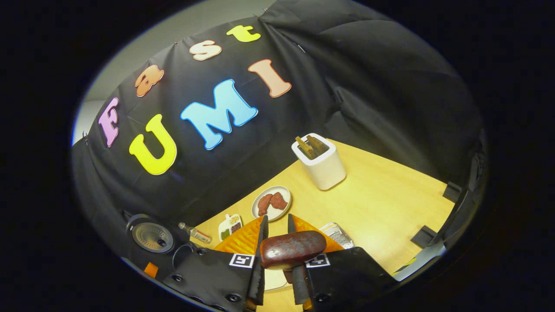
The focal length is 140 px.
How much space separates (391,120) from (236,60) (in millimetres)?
1028

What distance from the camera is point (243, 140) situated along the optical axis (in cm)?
75.3

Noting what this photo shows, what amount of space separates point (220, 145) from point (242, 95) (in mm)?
339

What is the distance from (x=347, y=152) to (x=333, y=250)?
0.614 meters

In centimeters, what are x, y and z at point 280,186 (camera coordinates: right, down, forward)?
(1.5, 14.8, 63.5)

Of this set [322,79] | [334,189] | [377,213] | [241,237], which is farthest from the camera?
[322,79]

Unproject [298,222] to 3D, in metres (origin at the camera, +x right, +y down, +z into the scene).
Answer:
(0.021, 0.070, 0.119)

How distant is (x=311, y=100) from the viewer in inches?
32.39

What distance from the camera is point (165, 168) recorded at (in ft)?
1.999

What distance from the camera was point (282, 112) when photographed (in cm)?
79.7

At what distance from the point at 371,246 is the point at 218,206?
83.9 cm

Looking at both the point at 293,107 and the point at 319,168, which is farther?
the point at 293,107

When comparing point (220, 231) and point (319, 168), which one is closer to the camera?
point (319, 168)

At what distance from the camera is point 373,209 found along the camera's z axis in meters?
0.318

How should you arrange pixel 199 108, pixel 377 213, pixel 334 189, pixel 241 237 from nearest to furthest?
pixel 241 237, pixel 377 213, pixel 334 189, pixel 199 108

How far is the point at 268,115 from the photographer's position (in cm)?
77.1

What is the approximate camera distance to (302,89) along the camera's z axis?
2.597 feet

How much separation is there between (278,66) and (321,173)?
0.799m

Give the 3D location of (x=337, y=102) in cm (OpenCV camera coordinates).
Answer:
(42.4, -45.0, 83.7)

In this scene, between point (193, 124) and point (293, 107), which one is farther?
point (293, 107)

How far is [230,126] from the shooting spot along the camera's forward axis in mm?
709

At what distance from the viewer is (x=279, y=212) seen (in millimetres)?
530

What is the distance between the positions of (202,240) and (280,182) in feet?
1.839
